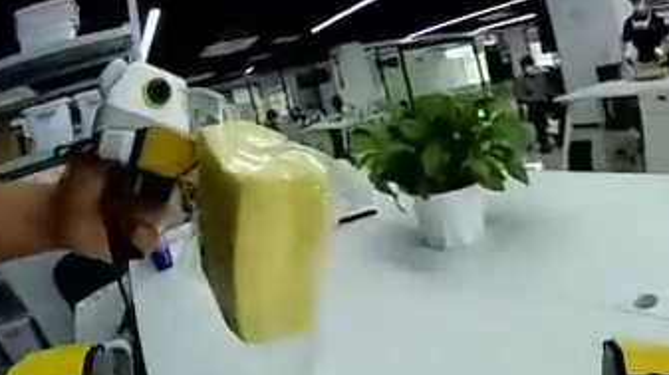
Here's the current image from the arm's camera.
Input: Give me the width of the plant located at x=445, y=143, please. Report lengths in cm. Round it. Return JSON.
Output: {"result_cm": 19}
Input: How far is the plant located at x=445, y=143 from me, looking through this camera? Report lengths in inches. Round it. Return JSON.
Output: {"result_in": 30}
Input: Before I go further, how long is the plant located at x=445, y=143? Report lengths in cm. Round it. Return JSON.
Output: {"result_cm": 35}
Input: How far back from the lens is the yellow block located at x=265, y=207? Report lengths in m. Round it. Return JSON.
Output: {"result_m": 0.15}
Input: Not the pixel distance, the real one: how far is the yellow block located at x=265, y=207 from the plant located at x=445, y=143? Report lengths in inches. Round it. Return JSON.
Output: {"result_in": 26}
